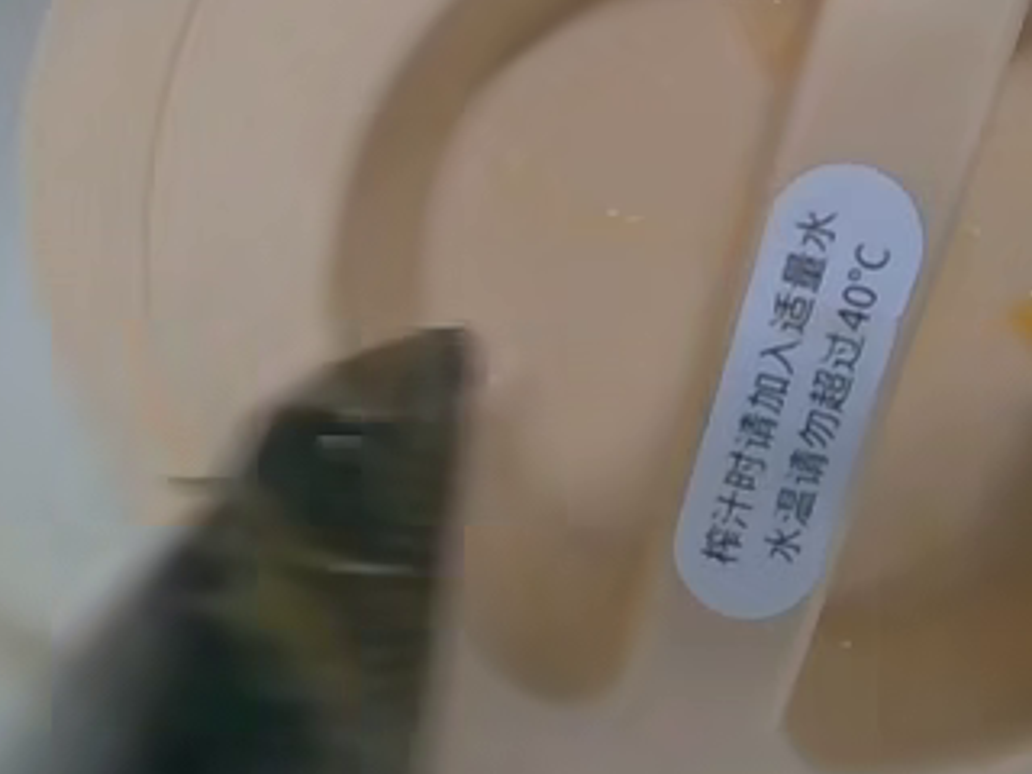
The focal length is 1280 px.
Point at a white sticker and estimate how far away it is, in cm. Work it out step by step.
Pixel: (840, 259)
Edge pixels: (729, 612), (867, 169)
Apparent size = sqrt((867 - 729)**2 + (612 - 169)**2) = 464 px
True size ~ 3.8 cm
Distance = focal length * true size / apparent size = 1280 * 3.8 / 464 = 10.5 cm
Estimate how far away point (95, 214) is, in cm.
10.9
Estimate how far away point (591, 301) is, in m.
0.116
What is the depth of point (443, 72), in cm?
11.1
